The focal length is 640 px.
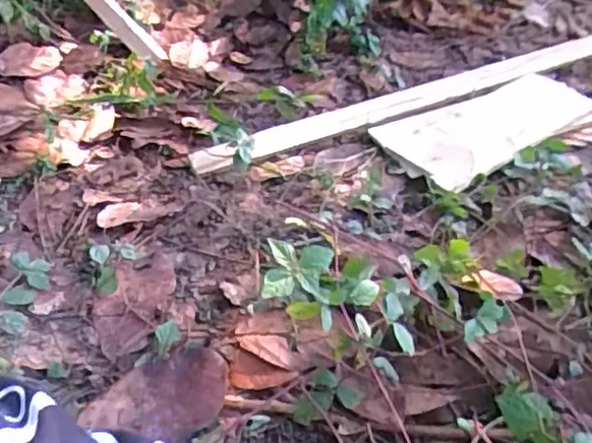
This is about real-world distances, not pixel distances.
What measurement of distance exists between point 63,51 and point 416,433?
0.843 metres

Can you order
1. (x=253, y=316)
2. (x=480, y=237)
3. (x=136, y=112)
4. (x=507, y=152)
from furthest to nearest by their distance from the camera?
(x=136, y=112) > (x=507, y=152) > (x=480, y=237) > (x=253, y=316)

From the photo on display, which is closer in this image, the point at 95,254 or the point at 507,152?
the point at 95,254

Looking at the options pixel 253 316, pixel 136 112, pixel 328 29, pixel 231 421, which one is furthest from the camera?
pixel 328 29

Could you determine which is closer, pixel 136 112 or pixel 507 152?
pixel 507 152

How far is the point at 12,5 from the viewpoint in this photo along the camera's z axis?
3.303 feet

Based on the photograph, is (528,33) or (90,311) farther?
(528,33)

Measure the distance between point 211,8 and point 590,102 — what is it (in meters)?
0.697

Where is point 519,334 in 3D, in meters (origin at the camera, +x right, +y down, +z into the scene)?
(0.213, 0.108, 0.607)

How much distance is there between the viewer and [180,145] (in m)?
0.885

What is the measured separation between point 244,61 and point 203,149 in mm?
310

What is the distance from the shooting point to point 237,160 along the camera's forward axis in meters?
0.837

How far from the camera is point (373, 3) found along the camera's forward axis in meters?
1.208

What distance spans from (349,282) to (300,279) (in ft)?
0.276

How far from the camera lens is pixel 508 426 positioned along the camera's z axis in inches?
20.27

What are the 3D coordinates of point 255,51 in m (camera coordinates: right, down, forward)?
(-0.071, -0.302, 1.125)

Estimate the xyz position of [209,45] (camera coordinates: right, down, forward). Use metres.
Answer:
(-0.156, -0.316, 1.134)

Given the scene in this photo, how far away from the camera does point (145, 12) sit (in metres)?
1.103

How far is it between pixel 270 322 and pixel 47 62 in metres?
0.673

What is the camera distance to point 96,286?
68.2 centimetres

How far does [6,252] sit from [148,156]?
235 mm

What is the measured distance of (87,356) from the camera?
24.79 inches

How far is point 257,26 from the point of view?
118.3cm
